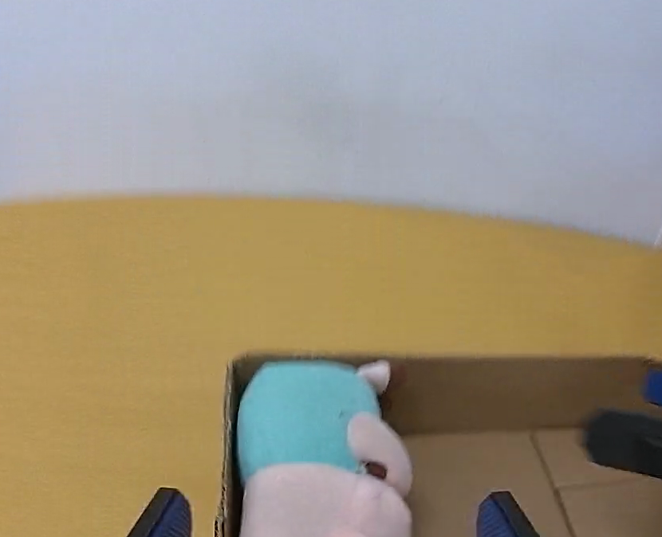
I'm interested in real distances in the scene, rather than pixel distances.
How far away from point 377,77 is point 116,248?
0.488 meters

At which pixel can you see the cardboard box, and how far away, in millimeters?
[489, 388], 375 millimeters

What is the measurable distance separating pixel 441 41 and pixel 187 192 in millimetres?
510

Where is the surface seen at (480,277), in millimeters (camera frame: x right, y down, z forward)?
(201, 8, 644)

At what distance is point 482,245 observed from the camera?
72.9 centimetres

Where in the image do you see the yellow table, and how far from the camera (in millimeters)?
[50, 369], 411 millimeters

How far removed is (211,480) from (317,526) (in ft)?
0.447

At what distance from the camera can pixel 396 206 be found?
32.03 inches

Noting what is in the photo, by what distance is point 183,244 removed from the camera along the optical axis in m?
0.638

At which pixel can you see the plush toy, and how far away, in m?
(321, 509), 0.234 m

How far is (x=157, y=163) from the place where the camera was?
81.8cm

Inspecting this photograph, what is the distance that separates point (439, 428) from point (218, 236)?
16.08 inches

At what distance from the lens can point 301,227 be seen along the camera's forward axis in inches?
27.96

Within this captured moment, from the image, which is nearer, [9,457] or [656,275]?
[9,457]

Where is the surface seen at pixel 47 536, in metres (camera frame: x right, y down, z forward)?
(-0.204, 0.179, 0.267)

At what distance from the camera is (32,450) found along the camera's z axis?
12.90 inches

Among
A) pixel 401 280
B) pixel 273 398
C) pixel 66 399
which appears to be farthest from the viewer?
pixel 401 280

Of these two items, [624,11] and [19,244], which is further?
[624,11]

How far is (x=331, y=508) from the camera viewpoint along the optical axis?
0.236m

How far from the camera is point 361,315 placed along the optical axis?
536mm
